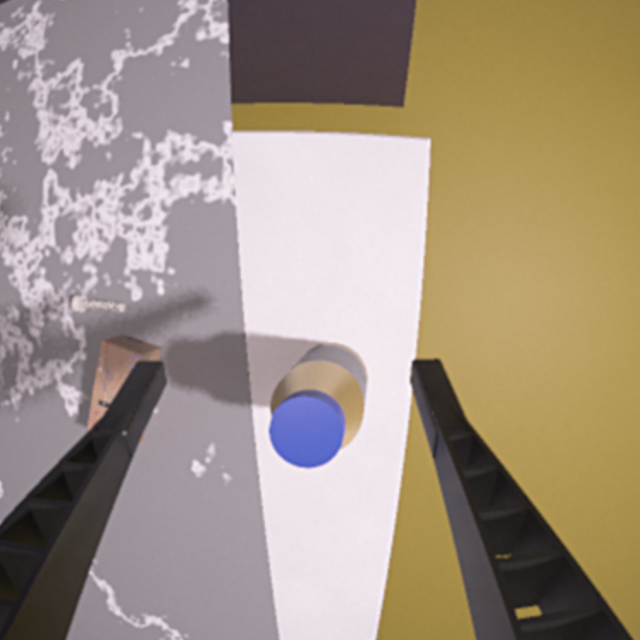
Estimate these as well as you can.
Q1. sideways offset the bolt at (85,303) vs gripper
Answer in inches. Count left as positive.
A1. 5.7

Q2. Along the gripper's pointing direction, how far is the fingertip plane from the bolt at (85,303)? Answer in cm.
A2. 15.5

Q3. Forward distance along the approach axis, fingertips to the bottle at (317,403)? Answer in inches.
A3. 1.2

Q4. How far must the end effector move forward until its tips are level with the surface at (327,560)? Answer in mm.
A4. 88

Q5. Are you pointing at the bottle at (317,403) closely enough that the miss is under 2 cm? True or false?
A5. false

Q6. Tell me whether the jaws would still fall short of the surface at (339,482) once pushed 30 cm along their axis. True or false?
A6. false

